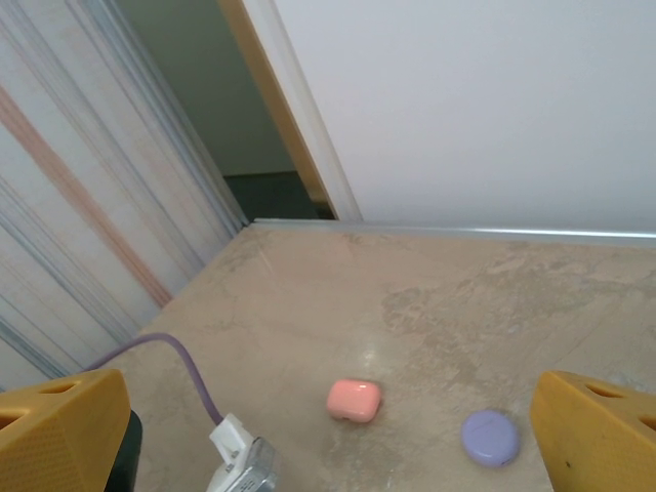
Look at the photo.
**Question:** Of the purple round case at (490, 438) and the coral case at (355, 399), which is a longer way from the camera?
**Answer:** The coral case is farther.

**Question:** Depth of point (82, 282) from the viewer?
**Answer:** That's 0.745 meters.

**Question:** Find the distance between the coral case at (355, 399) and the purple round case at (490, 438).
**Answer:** ~0.143 meters

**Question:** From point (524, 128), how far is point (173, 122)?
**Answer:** The distance is about 0.662 meters.

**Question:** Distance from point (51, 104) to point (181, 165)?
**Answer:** About 0.257 meters.

